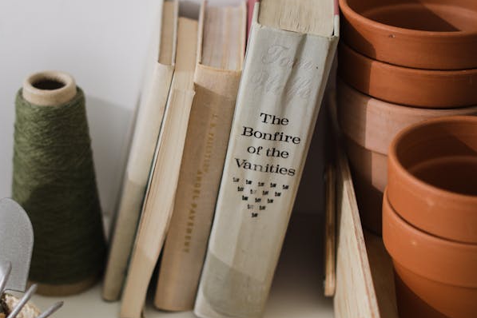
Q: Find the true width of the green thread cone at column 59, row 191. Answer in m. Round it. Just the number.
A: 0.06
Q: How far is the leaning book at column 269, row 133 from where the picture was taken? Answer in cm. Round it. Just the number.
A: 98
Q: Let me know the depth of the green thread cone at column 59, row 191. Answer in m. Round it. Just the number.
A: 1.05
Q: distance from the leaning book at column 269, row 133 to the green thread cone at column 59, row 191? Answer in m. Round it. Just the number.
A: 0.17
